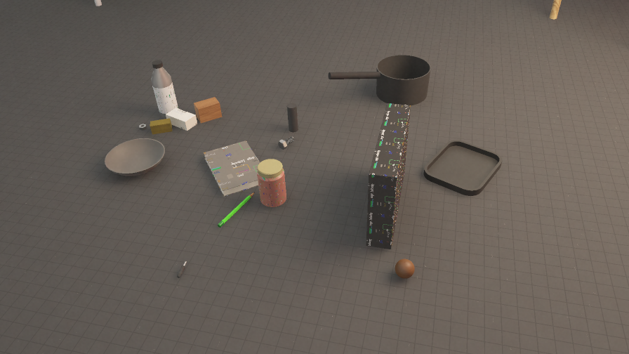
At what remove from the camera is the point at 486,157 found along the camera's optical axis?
1.411 metres

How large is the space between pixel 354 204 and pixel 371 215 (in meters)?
0.174

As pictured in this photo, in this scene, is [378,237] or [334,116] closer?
[378,237]

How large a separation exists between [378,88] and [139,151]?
759 mm

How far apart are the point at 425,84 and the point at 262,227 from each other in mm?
735

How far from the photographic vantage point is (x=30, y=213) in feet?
4.294

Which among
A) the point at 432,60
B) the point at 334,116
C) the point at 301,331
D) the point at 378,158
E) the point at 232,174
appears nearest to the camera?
the point at 301,331

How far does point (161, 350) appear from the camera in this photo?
0.989 meters

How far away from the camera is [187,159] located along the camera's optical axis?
1.463m

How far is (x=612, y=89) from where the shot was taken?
5.479 feet

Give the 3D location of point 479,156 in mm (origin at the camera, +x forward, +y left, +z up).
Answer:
(1418, -450, 57)

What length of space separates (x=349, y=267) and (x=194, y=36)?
1.368m

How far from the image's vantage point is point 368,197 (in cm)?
108.5

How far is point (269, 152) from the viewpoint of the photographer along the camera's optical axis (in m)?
1.474

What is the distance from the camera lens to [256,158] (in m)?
1.420

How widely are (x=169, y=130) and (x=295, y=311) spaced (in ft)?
2.555

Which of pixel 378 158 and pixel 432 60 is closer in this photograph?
pixel 378 158

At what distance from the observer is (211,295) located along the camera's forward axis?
108.6 centimetres

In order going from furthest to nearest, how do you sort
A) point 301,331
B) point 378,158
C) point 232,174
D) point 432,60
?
1. point 432,60
2. point 232,174
3. point 378,158
4. point 301,331

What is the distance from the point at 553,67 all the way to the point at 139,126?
4.601 feet

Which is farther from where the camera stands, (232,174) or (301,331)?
(232,174)

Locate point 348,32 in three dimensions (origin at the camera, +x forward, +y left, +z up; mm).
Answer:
(2089, -137, 581)

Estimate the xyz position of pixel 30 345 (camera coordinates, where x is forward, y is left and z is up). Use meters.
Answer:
(1.008, 0.552, -0.327)
